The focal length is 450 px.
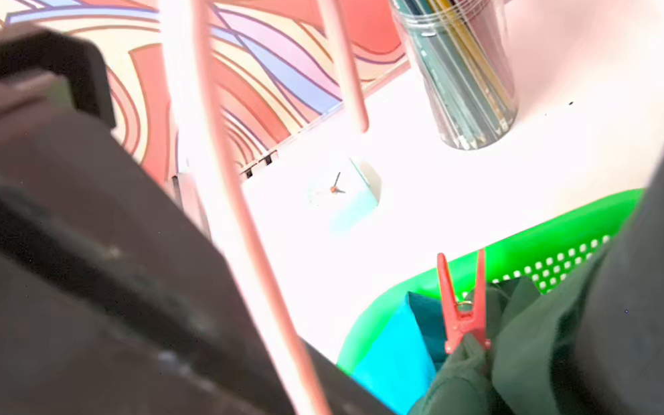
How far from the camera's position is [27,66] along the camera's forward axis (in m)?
0.097

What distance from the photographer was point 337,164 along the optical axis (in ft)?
1.565

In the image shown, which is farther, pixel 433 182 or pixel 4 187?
pixel 433 182

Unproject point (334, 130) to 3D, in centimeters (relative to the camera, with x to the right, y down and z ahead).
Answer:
(0.6, -8.1, 54.4)

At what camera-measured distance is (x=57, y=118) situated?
7.5cm

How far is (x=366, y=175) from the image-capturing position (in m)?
0.489

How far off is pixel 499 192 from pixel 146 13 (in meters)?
0.381

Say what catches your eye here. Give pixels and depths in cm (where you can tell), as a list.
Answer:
- pencil jar [451,27]: 34.3 cm
- red clothespin [462,319]

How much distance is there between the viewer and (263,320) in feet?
0.201

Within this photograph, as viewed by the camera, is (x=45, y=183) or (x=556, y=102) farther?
(x=556, y=102)

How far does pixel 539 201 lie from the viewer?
0.384 meters

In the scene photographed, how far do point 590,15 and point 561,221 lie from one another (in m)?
0.289

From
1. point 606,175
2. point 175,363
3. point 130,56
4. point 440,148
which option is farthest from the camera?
point 130,56

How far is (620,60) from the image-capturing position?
413 millimetres

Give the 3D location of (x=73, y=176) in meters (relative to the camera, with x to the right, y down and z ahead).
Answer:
(-0.034, -0.003, 0.067)

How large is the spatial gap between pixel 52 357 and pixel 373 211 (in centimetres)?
42.0

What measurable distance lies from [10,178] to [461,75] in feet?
1.196

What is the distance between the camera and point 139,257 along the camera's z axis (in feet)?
0.202
